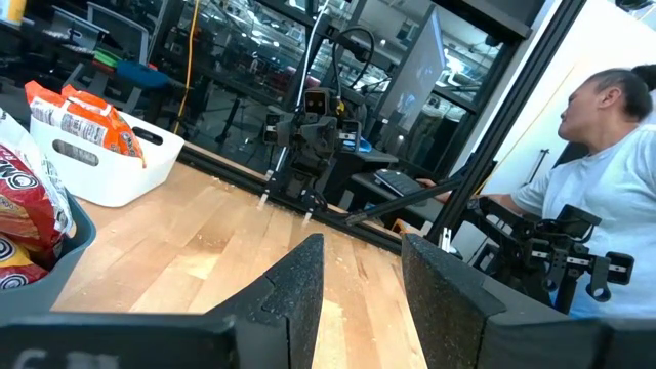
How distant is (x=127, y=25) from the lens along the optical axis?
2.29 meters

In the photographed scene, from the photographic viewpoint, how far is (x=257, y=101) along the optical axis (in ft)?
11.38

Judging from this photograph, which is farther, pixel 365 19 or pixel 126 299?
pixel 365 19

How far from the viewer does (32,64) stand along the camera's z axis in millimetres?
2745

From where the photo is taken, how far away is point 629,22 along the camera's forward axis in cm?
276.1

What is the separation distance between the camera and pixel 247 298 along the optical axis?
63mm

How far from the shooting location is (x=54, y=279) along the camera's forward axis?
0.24 meters

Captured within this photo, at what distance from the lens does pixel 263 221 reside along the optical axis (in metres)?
0.64

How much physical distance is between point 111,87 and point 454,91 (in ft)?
10.44

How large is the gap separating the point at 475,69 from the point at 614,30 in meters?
1.13

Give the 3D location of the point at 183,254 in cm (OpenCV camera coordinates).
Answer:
(-19.2, 8.7, 43.2)

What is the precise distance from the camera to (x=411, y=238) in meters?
0.10

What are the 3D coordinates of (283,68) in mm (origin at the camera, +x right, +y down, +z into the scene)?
(-493, -1241, 3428)

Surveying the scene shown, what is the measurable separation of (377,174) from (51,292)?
3.469 feet

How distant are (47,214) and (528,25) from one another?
13.503ft

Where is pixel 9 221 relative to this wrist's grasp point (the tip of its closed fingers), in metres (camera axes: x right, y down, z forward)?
(-0.217, 0.003, 0.102)

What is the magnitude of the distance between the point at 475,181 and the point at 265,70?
307.0 cm

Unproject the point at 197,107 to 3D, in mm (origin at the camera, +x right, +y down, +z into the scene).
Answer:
(-1368, -828, 3383)

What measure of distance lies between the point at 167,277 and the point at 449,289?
38.2cm

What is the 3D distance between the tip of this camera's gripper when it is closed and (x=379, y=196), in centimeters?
101.7

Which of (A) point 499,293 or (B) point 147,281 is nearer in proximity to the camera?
(A) point 499,293

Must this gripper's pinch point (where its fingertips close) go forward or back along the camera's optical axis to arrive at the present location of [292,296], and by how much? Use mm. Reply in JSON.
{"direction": "back", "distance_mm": 45}

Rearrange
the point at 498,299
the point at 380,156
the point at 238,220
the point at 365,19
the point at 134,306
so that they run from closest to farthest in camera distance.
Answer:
the point at 498,299 < the point at 134,306 < the point at 238,220 < the point at 380,156 < the point at 365,19

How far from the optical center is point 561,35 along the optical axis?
0.69 meters

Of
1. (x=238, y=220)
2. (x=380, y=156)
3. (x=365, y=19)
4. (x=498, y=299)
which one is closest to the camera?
(x=498, y=299)

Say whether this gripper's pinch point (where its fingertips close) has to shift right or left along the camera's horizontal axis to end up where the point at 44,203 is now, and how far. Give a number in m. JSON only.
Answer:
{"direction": "left", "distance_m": 0.199}
